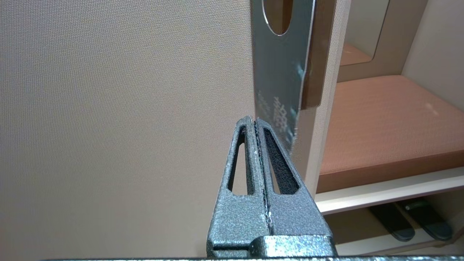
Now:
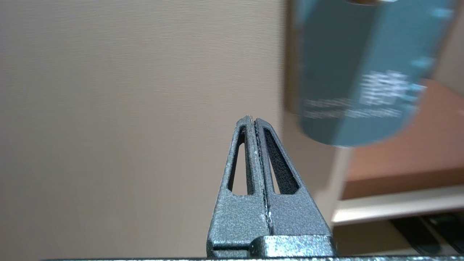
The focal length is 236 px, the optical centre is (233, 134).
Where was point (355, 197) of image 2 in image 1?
[334, 188]
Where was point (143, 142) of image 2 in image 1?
[127, 144]
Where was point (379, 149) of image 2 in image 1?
[355, 142]
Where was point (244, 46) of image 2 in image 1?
[218, 52]
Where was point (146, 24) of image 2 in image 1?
[126, 34]
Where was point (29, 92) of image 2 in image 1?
[12, 100]
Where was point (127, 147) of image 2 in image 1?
[112, 149]
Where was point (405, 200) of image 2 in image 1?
[379, 189]
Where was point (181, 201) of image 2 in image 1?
[166, 199]
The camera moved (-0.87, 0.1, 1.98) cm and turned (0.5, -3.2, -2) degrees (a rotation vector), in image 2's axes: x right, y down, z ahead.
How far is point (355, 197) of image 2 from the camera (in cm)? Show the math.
Match in image 1: (334, 188)
Lens distortion: small
Without the rotation = (334, 188) rotated by (-0.5, 3.2, 2) degrees = (348, 195)
Disparity in x = 348 − 355 = -7 px, too small to triangulate
Depth by eye ≈ 62.3 cm
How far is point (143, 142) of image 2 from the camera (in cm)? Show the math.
Match in image 1: (127, 144)
Lens distortion: small
Without the rotation = (127, 144) rotated by (-0.5, 3.2, 2) degrees = (142, 142)
Disparity in x = 142 − 143 = -1 px, too small to triangulate
Depth by eye ≈ 26.6 cm
